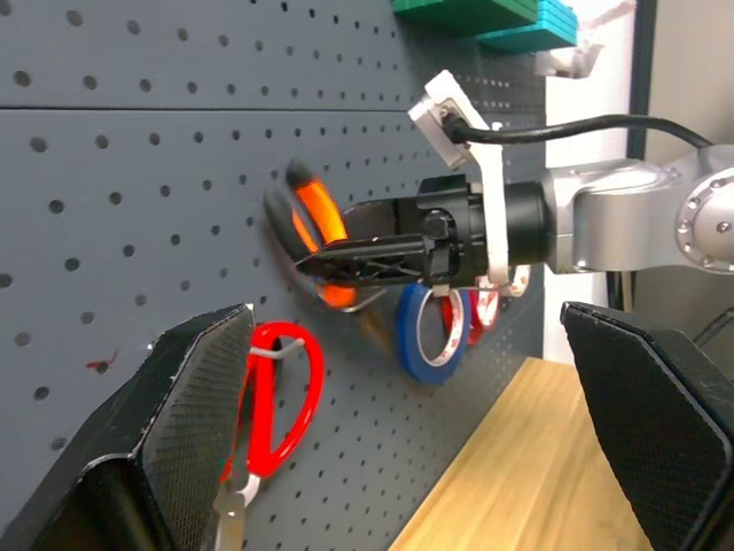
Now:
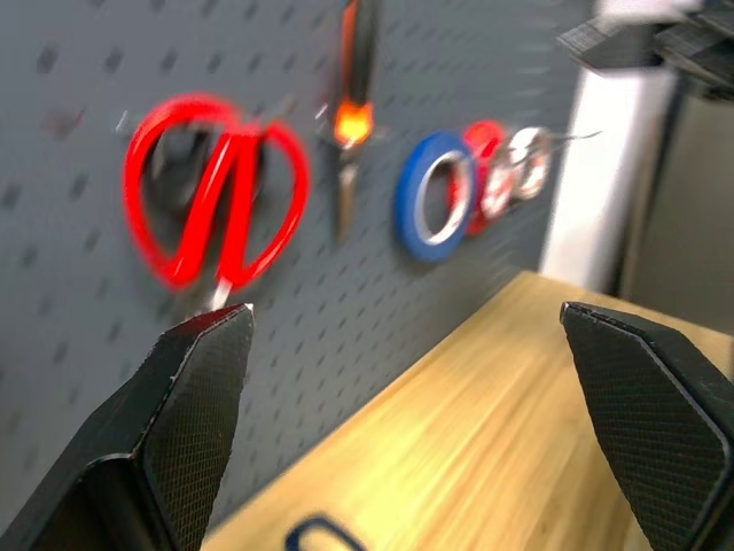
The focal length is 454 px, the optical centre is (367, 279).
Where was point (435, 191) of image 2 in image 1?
[430, 315]
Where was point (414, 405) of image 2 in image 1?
[446, 530]
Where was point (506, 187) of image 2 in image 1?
[494, 292]
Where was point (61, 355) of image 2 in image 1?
out of view
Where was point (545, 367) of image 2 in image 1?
[569, 464]
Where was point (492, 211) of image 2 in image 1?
[487, 320]
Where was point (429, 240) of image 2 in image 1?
[433, 361]
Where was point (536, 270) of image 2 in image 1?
[539, 355]
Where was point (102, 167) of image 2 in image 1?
hidden
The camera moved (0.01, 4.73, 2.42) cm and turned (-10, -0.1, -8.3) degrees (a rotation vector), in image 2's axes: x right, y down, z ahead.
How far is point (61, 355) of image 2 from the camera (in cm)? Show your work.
In image 1: out of view, so can't triangulate
Estimated depth ≈ 20.6 cm
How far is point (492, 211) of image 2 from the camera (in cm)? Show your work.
In image 1: (487, 320)
Lens distortion: small
With the camera's turn undone = (487, 320) rotated by (10, 0.1, 8.3) degrees = (486, 258)
Shift in y = 258 - 211 = 47 px
Pixels from centre = 258 - 279 = -21 px
Depth = (focal length * move down - pixels from centre * move ahead) / shift = (454 * 4.73 - (-21) * 2.42) / 47 = (2147.42 - (-50.82)) / 47 = 2198.24 / 47 = 46.8 cm
